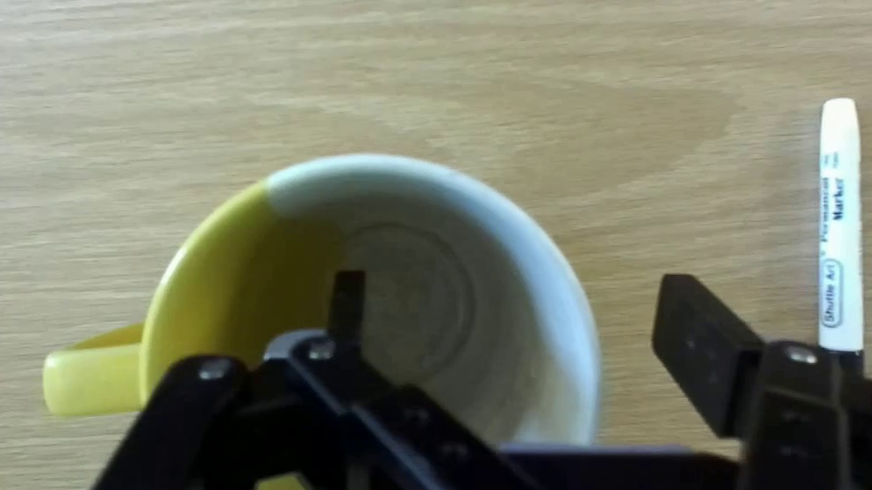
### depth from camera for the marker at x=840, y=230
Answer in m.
0.222 metres

